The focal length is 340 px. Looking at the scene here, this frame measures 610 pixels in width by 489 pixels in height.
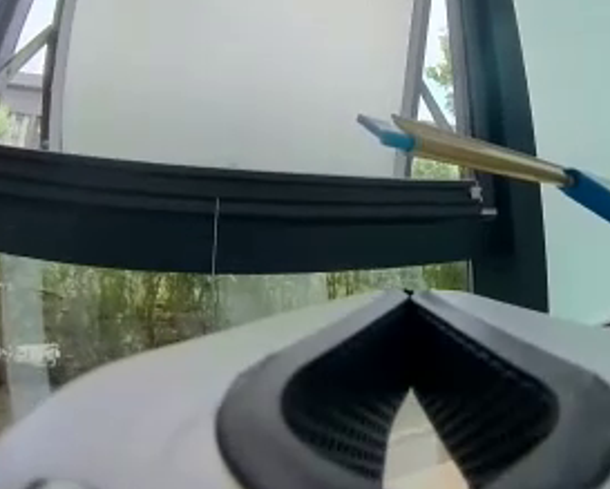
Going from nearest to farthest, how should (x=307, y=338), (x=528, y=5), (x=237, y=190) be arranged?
(x=307, y=338) < (x=237, y=190) < (x=528, y=5)

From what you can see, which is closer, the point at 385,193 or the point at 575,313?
the point at 385,193

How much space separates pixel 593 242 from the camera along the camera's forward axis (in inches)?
24.43

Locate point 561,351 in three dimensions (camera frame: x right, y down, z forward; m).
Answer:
(0.055, 0.029, 0.065)

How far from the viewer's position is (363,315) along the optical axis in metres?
0.10

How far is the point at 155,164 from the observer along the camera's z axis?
408mm

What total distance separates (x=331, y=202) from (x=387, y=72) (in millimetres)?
314

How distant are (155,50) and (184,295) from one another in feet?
1.28

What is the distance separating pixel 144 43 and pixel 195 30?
3.52 inches

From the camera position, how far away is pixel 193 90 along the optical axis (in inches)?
20.50

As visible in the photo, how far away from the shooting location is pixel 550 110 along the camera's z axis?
0.60 m

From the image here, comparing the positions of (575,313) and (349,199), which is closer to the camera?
(349,199)

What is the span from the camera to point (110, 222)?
42.1 cm

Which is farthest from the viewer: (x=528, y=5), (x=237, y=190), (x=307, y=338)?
(x=528, y=5)

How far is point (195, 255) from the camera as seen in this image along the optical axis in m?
0.45

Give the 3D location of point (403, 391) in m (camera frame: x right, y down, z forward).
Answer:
(0.031, 0.052, 0.116)

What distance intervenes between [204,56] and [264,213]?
11.76 inches

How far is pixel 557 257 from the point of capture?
595 mm

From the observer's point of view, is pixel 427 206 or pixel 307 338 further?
pixel 427 206

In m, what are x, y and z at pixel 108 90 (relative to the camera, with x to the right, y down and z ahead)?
(-0.330, -0.219, 0.500)

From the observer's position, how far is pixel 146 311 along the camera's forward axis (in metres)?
0.55

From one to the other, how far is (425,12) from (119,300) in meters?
0.78

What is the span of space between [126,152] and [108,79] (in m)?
0.13
